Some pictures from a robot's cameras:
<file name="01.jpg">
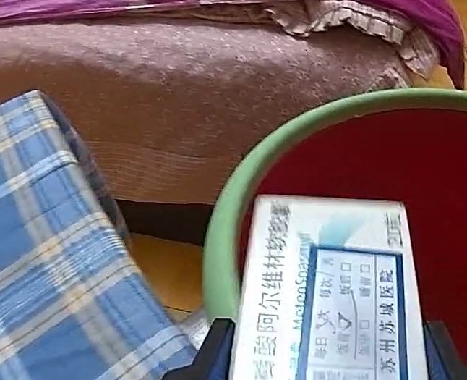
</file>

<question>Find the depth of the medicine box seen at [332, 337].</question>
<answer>0.10 metres</answer>
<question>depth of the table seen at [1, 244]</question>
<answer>0.23 metres</answer>
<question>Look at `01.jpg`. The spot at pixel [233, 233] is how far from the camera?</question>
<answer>0.19 metres</answer>
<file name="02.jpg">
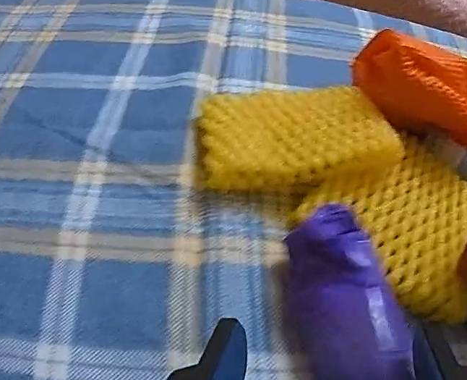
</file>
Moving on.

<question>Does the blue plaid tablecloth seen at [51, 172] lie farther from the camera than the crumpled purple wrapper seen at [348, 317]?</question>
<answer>Yes</answer>
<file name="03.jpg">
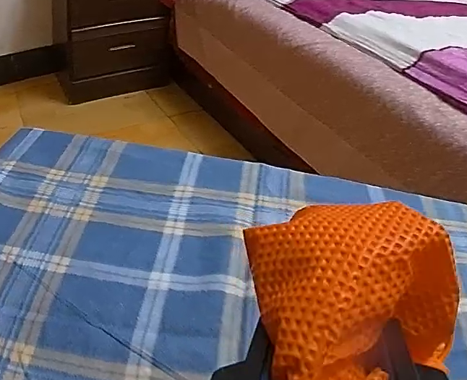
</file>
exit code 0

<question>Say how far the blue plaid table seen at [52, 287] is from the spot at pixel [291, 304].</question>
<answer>0.20 metres</answer>
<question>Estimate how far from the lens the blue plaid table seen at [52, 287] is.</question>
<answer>0.25 metres</answer>
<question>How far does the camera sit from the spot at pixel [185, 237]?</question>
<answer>0.30 metres</answer>
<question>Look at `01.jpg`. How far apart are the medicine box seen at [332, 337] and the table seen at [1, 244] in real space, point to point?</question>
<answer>0.20 metres</answer>
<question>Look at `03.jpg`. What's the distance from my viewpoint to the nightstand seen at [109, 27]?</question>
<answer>1.48 metres</answer>
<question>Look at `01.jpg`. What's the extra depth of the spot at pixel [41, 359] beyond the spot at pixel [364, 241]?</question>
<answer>0.06 metres</answer>
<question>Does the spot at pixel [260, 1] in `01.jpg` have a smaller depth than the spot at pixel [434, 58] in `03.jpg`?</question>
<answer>Yes</answer>
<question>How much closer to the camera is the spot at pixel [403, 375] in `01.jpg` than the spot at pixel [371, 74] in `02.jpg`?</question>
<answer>0.11 metres</answer>
